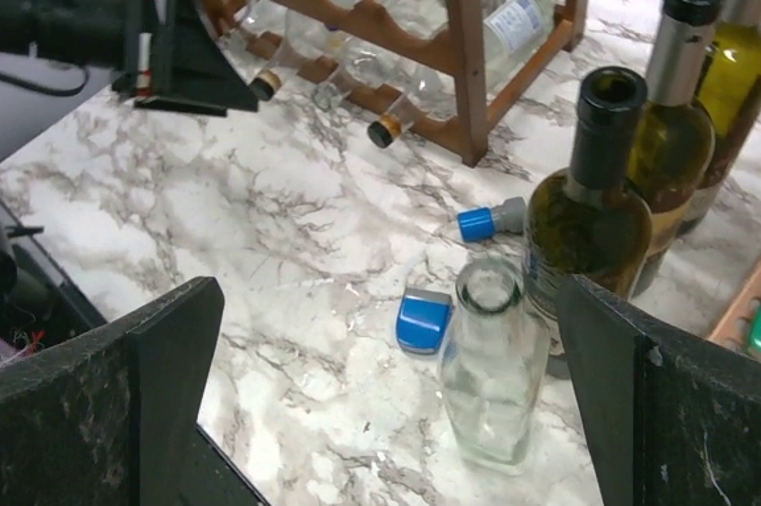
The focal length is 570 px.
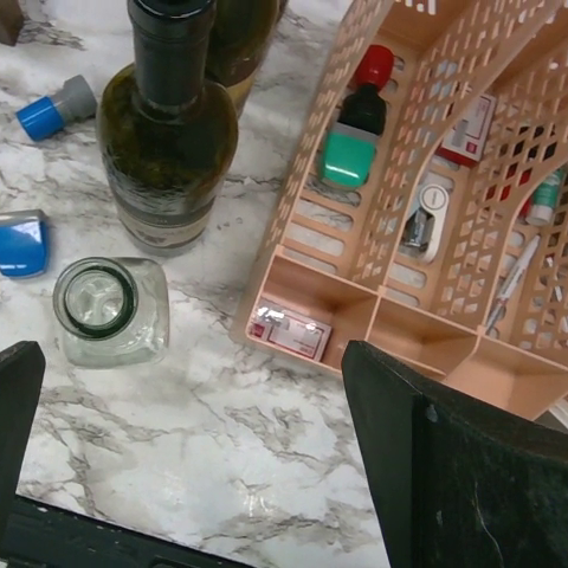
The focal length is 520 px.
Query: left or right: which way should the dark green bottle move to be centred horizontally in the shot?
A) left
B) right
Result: B)
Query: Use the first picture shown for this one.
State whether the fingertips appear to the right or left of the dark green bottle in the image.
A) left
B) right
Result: A)
